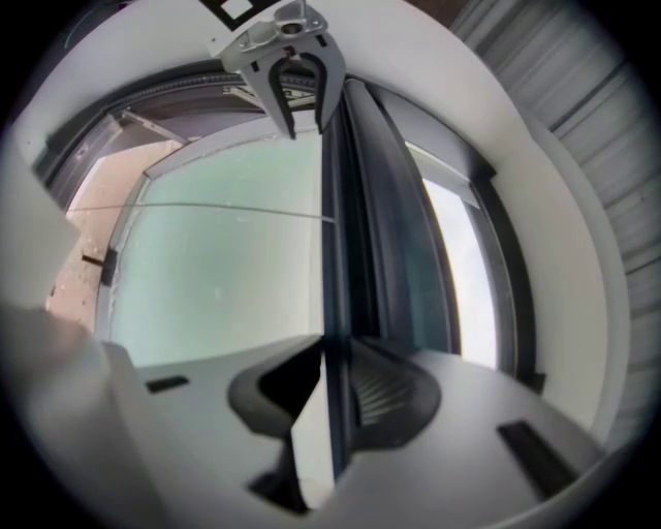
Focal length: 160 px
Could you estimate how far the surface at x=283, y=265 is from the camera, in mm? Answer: Roughly 236 millimetres from the viewpoint.
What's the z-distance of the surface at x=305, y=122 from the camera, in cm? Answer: Its depth is about 33.0 centimetres.
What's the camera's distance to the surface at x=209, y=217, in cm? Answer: Its depth is about 27.8 centimetres.
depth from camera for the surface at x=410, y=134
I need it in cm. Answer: I'd estimate 39.4 centimetres.
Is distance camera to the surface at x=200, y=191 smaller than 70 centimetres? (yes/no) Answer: Yes.
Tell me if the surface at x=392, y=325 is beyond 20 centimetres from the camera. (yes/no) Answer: No.
